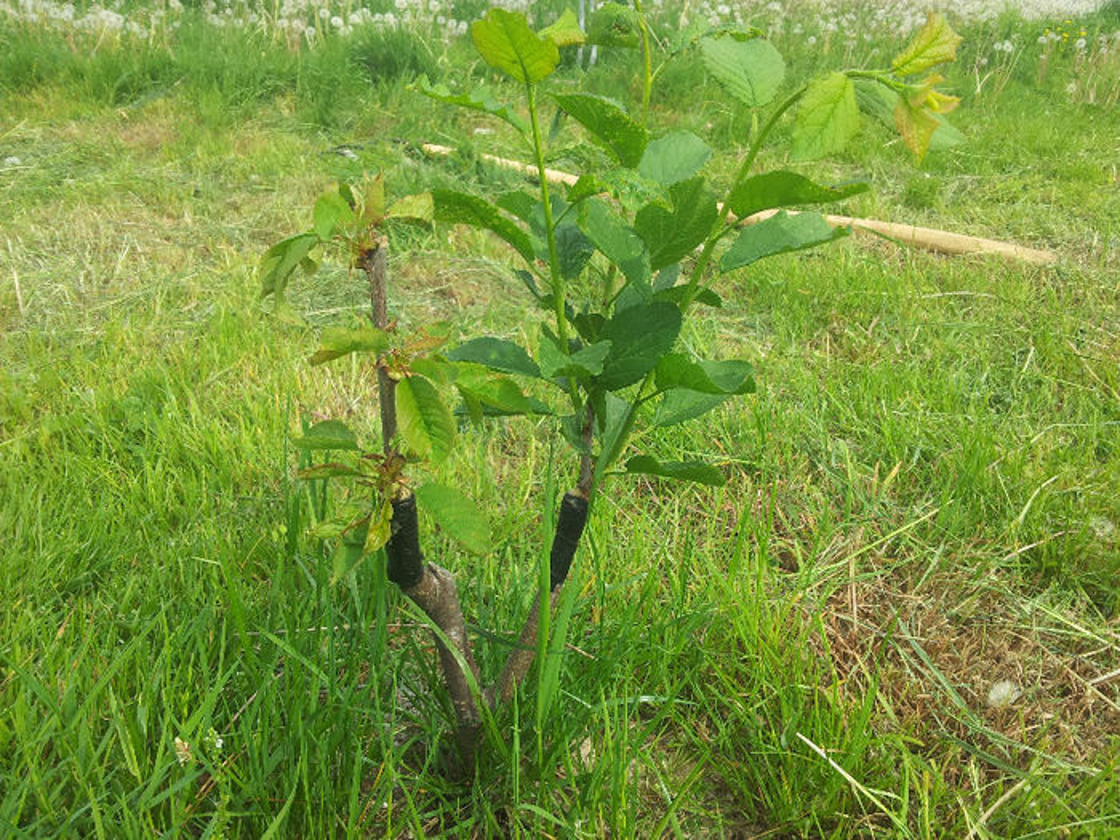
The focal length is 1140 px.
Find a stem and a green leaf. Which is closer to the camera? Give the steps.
Stem: at (412, 556), depth ≈ 71.0 cm
Green leaf: at (786, 192), depth ≈ 63.1 cm
Depths: 63.1 < 71.0
Closer: green leaf
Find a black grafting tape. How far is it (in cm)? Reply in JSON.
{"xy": [567, 536], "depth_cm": 76.8}
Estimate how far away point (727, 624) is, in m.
0.985
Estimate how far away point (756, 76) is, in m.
0.676
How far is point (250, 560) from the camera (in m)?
1.057
